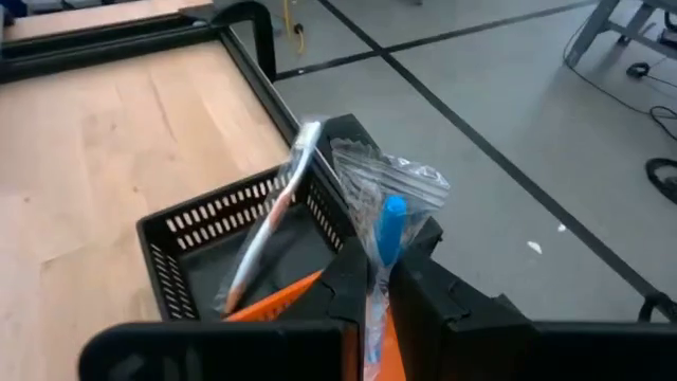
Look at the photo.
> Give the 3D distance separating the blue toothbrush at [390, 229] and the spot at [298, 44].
230.5 cm
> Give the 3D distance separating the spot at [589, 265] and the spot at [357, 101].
126.6 cm
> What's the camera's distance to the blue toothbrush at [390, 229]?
9.0 cm
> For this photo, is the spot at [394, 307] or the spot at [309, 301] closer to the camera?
the spot at [309, 301]
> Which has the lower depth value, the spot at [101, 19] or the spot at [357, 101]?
the spot at [101, 19]
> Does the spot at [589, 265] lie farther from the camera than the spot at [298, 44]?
no
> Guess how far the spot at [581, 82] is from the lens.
207.8 cm
